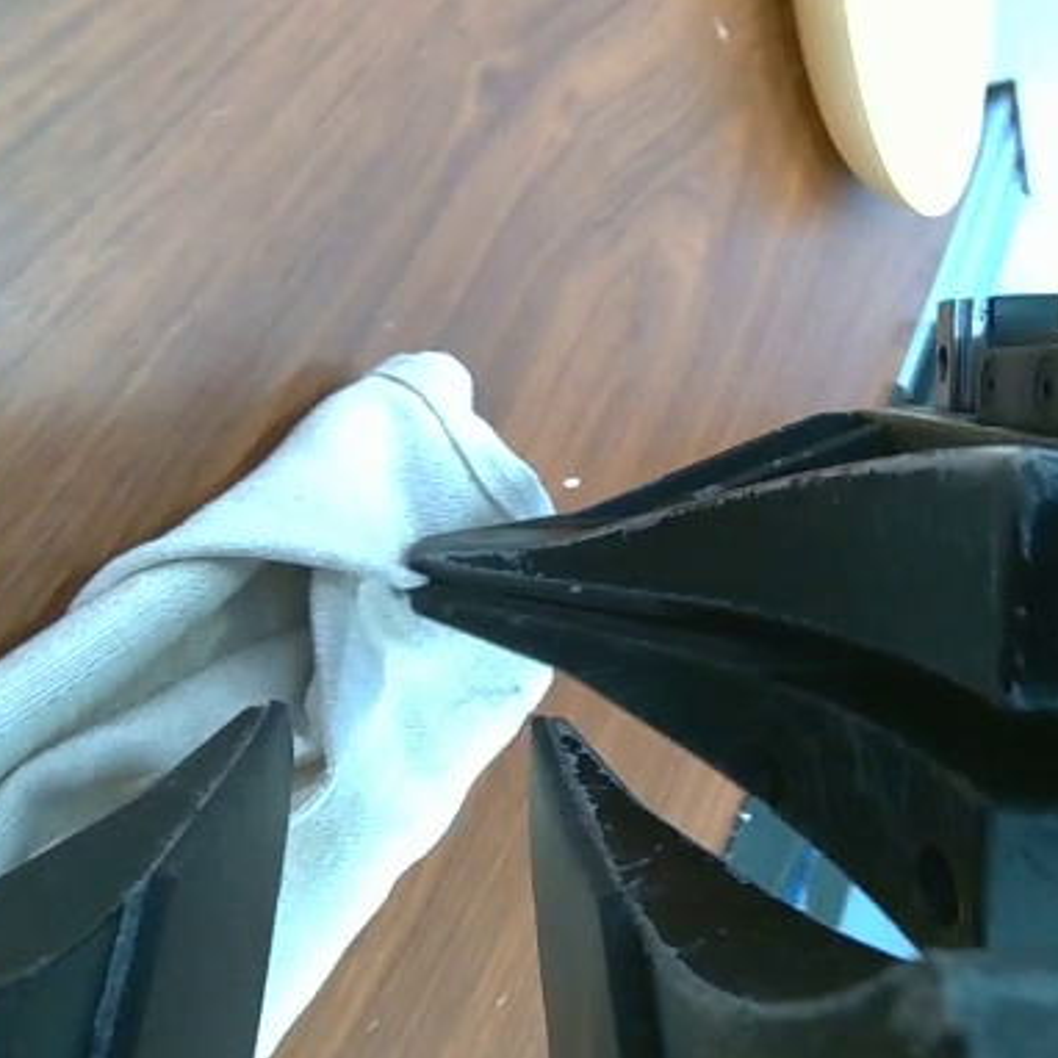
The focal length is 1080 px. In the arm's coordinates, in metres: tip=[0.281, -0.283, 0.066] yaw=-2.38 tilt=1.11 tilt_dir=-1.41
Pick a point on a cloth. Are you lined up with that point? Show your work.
Cloth: pixel (272, 596)
Where the gripper would land if lowered straight down: (406, 735)
Offset right in the picture ≈ 0.016 m, after correcting for the viewing angle (in raw pixels, the point is left of the landing spot)
Offset up in the picture ≈ 0.017 m
Picture right, in the arm's axes = (cos(yaw), sin(yaw)) = (cos(-2.38), sin(-2.38)) = (-0.724, -0.690)
Picture up, in the arm's axes = (-sin(yaw), cos(yaw)) = (0.690, -0.724)
Move = offset right × picture right + offset up × picture up = 0.016 × (-0.724, -0.690) + 0.017 × (0.690, -0.724) = (0.000, -0.023) m
Target = tip + move = (0.281, -0.283) + (0.000, -0.023) = (0.281, -0.306) m
Length of the move = √(0.000² + (-0.023)²) = 0.023 m
Lined up (within 0.02 m)? 0.023 ≥ 0.02, so no
